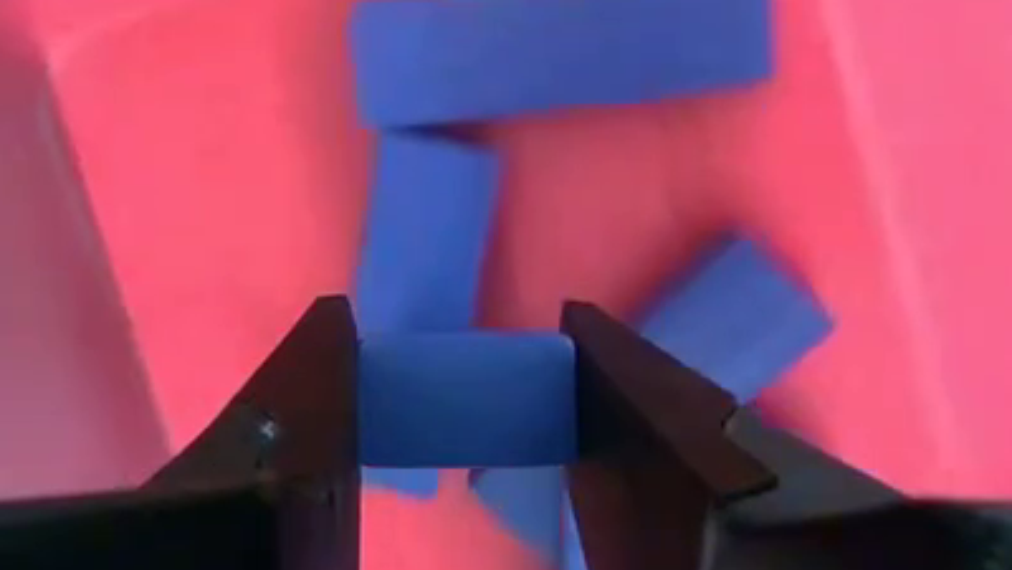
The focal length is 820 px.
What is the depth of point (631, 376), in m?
0.083
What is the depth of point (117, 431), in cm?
19.3
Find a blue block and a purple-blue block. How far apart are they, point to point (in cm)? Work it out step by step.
Blue block: pixel (641, 31), depth ≈ 13.6 cm
Purple-blue block: pixel (737, 320), depth ≈ 15.1 cm
Offset in the image plane ≈ 5.5 cm
Depth offset = 15.1 - 13.6 = 1.5 cm
Straight-line distance = sqrt(offset in the image plane^2 + depth offset^2) = sqrt(5.5^2 + 1.5^2) = 5.7 cm
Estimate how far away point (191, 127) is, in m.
0.187
